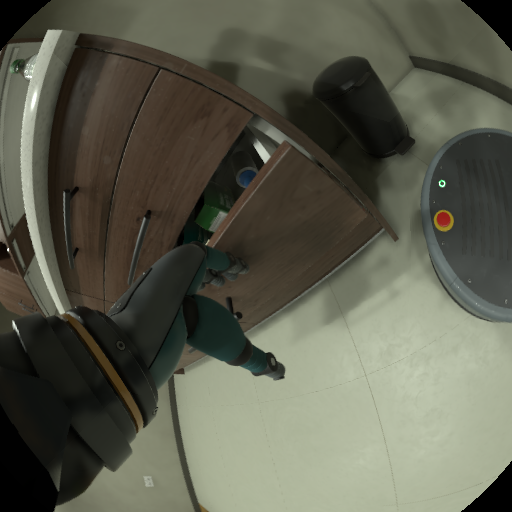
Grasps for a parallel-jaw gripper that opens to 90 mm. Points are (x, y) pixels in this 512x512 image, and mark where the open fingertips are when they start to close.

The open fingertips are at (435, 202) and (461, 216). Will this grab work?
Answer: No

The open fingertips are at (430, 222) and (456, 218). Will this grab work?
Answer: Yes

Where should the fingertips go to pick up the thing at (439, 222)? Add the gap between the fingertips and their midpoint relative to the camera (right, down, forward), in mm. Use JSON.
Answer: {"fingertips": [[431, 220], [455, 218]], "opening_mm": 59, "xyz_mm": [386, -75, 272]}

